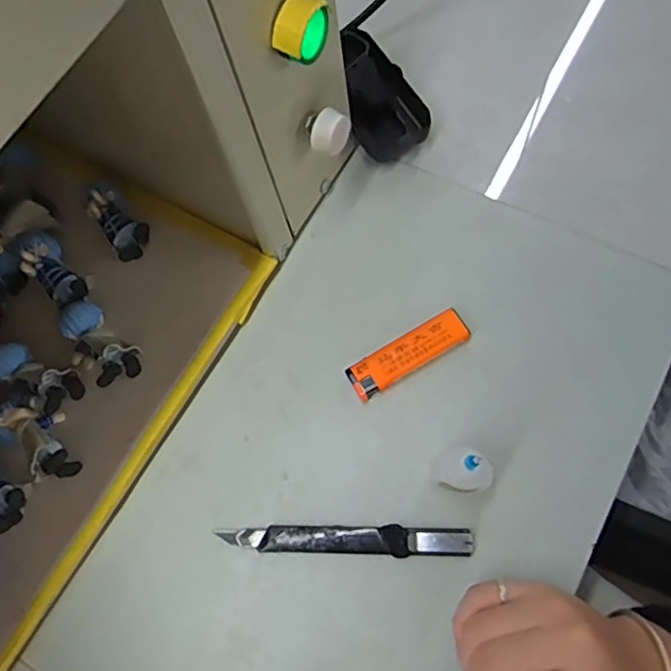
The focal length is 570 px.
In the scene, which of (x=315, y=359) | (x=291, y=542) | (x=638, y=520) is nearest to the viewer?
(x=291, y=542)

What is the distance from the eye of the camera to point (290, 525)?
0.335m

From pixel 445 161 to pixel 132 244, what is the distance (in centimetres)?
22.7

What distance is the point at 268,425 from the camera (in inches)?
14.22

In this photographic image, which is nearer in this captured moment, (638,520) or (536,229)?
(536,229)

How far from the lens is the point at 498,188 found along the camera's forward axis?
395mm

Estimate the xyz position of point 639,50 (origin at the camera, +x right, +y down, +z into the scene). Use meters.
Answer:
(0.225, -0.211, 0.420)

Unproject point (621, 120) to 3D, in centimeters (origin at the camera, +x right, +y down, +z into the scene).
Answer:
(20.2, -15.2, 40.2)

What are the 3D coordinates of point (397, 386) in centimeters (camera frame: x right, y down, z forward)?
(3.9, 3.2, 35.7)

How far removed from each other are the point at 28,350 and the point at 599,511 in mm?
367

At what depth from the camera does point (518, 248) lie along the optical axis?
0.380 metres

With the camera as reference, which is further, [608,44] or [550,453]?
[608,44]

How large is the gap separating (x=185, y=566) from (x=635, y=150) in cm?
40.1

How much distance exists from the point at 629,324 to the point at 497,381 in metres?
0.086

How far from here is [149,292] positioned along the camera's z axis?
0.384 meters

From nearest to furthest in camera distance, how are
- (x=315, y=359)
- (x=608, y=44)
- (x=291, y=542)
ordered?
(x=291, y=542), (x=315, y=359), (x=608, y=44)

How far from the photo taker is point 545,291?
1.204 ft

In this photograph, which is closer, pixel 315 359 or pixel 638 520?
pixel 315 359

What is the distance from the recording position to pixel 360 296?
38.2cm

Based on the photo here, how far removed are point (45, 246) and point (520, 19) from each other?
398mm

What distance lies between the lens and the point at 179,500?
1.144 feet

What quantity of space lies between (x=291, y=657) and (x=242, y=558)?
0.195 feet

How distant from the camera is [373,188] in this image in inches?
16.20
